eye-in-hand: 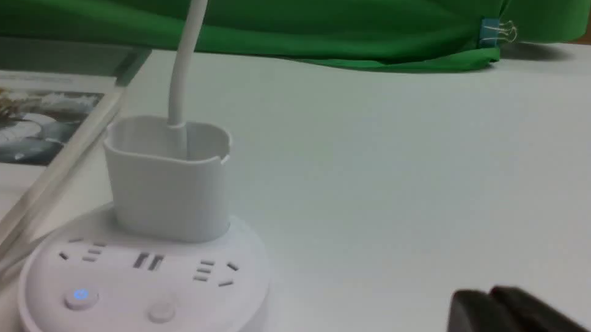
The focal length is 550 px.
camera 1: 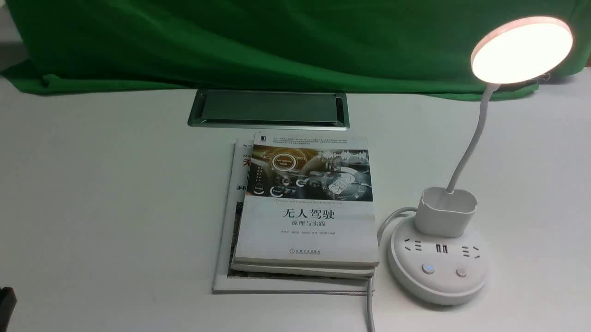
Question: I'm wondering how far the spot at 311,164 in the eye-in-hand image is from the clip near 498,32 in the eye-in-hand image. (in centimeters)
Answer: Approx. 31.9 centimetres

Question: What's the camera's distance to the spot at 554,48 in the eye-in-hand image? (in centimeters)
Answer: Approx. 71.2 centimetres

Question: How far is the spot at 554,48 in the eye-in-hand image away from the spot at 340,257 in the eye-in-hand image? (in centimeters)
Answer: Approx. 50.3 centimetres

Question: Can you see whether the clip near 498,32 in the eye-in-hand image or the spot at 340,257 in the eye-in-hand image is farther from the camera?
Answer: The clip near 498,32 in the eye-in-hand image

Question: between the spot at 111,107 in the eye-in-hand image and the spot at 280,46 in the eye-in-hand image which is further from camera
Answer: The spot at 280,46 in the eye-in-hand image

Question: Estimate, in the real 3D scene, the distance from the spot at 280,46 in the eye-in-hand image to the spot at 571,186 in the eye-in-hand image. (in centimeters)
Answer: Approx. 33.4 centimetres

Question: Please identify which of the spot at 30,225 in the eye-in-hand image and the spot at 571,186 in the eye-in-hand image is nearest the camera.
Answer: The spot at 30,225 in the eye-in-hand image

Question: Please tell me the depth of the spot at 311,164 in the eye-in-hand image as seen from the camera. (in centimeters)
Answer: Approx. 45.0 centimetres

